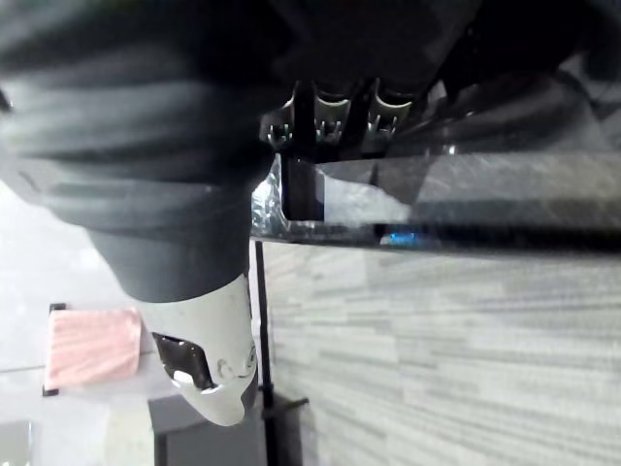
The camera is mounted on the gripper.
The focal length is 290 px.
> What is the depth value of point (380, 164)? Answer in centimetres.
10.3 cm
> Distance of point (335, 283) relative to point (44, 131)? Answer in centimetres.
114.6 cm
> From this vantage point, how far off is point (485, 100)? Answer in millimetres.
81 mm
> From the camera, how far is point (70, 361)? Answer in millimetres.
1232 mm
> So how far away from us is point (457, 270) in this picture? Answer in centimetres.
72.7 cm
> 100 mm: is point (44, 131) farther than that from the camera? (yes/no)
No
